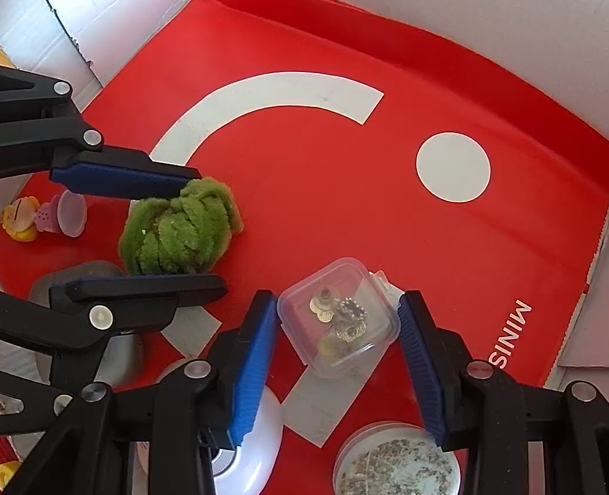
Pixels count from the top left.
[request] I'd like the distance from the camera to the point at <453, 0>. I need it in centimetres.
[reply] About 10.3 centimetres.
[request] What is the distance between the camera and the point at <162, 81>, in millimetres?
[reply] About 158 millimetres.
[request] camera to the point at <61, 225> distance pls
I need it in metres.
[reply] About 0.128 metres.
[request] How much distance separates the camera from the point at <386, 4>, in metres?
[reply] About 0.123 metres.
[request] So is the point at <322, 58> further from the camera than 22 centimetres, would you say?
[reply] Nope.
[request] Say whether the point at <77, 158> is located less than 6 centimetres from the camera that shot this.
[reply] Nope.
